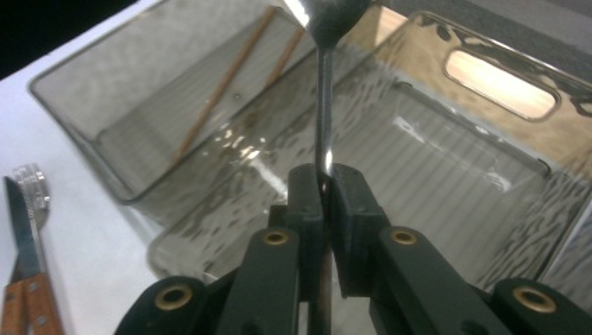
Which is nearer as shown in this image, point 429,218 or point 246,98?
point 429,218

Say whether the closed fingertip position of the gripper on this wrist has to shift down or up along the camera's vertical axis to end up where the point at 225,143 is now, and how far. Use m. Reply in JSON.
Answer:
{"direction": "up", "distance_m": 0.023}

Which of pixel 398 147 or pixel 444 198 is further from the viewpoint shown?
pixel 398 147

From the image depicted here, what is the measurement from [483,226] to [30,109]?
452 millimetres

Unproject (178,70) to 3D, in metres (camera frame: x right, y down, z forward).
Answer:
(-0.126, -0.105, 0.326)

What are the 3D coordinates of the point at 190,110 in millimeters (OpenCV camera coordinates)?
(-105, -57, 305)

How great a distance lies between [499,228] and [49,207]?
0.375m

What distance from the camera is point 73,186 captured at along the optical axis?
275 mm

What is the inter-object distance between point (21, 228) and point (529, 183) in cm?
41.6

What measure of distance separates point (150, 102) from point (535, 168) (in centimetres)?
36.1

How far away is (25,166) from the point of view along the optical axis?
0.288 m

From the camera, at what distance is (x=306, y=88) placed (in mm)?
246

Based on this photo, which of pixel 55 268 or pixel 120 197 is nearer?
pixel 120 197

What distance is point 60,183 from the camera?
277mm

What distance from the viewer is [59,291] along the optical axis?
23.3 centimetres

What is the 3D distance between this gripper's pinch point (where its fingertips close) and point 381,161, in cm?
16.2

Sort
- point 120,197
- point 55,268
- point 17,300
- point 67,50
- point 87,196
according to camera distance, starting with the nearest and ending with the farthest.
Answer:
point 120,197, point 17,300, point 55,268, point 87,196, point 67,50

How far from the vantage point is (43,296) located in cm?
22.0

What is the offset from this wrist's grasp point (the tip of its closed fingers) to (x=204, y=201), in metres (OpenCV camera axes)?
(-0.062, 0.014, 0.066)

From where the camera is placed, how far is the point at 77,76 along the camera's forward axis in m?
0.255

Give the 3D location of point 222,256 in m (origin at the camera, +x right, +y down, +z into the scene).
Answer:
(-0.056, 0.069, 0.234)

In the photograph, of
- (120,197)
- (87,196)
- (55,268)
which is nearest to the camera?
(120,197)

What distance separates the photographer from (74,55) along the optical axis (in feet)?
0.808

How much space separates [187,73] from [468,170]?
0.292m

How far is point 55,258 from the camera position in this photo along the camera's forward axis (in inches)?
9.66

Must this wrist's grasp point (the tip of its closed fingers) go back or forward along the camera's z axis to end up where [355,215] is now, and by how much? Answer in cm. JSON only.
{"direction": "back", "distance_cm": 4.4}

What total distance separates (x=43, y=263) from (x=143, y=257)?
3.08 inches
